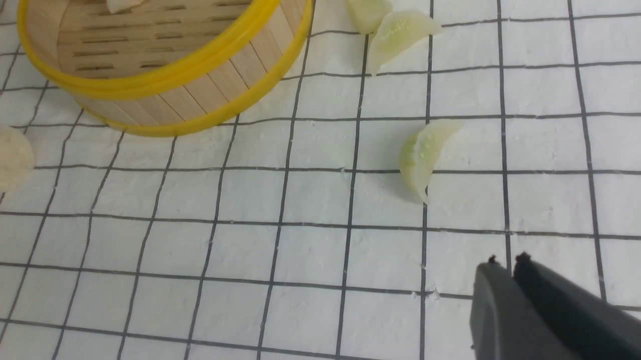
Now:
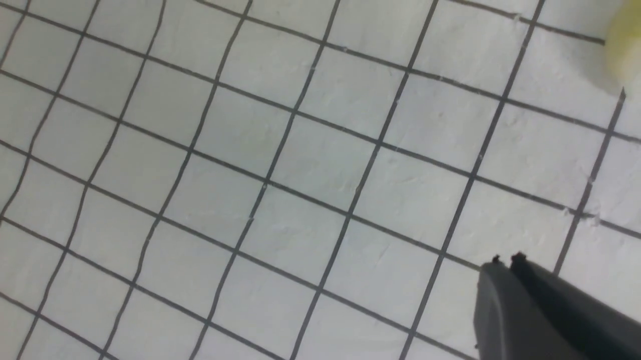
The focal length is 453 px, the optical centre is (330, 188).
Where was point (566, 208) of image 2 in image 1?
[413, 292]
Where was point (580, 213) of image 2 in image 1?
[424, 293]
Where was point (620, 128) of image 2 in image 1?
[430, 224]
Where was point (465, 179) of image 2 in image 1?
[339, 292]
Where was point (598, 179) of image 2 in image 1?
[428, 264]
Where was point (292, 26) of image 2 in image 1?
[190, 216]
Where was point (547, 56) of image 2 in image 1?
[369, 189]
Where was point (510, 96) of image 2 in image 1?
[352, 223]
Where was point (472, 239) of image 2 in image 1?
[356, 337]
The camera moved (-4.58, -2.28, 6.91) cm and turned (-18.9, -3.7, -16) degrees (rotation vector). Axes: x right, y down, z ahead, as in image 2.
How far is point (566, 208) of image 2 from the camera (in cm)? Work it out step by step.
Match in image 1: (413, 292)
Lens distortion: small
With the camera's turn undone = (413, 292) rotated by (18.9, 3.7, 16) degrees = (430, 165)
Shift in x = 430 - 566 = -136 px
Pixels from centre = 430 - 330 = 100 px
Depth = (focal length · move right - pixels from centre · move ahead) / shift = (453 · (-4.58) - 100 · 6.91) / (-136) = (-2074.74 - 691) / (-136) = -2765.74 / (-136) = 20.3 cm
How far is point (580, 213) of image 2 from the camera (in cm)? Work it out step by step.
Match in image 1: (424, 293)
Lens distortion: small
With the camera's turn undone = (424, 293) rotated by (18.9, 3.7, 16) degrees = (440, 169)
Shift in x = 440 - 580 = -140 px
Pixels from centre = 440 - 330 = 110 px
Depth = (focal length · move right - pixels from centre · move ahead) / shift = (453 · (-4.58) - 110 · 6.91) / (-140) = (-2074.74 - 760.1) / (-140) = -2834.84 / (-140) = 20.2 cm
